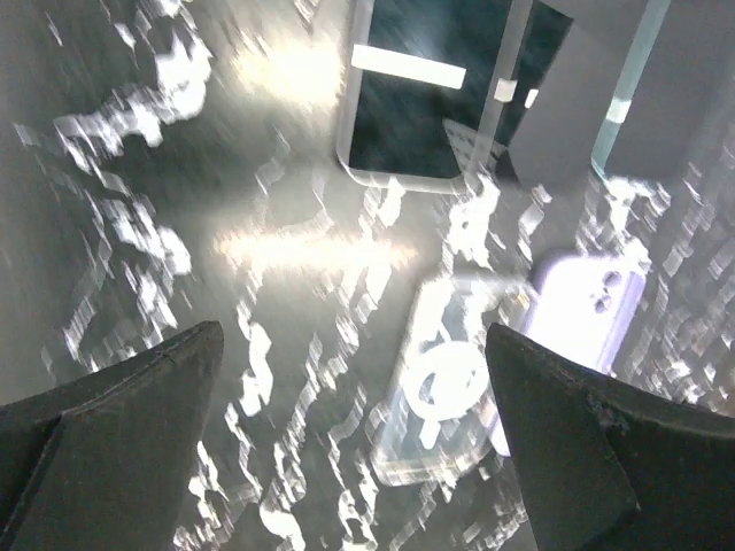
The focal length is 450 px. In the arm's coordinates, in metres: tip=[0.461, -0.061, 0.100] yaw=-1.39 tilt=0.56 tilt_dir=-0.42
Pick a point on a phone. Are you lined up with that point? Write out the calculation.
Phone: at (427, 60)
Spot straight below the gripper: (299, 252)
Error right in the picture ≈ 0.058 m
Error up in the picture ≈ 0.085 m
Picture right, in the arm's axes = (cos(yaw), sin(yaw)) = (cos(-1.39), sin(-1.39)) = (0.180, -0.984)
Picture up, in the arm's axes = (-sin(yaw), cos(yaw)) = (0.984, 0.180)
Move = error right × picture right + error up × picture up = 0.058 × (0.180, -0.984) + 0.085 × (0.984, 0.180) = (0.094, -0.042) m
Goal = tip + move = (0.461, -0.061) + (0.094, -0.042) = (0.555, -0.103) m
Length of the move = √(0.094² + (-0.042)²) = 0.103 m
Lined up (within 0.02 m)? 0.103 ≥ 0.02, so no
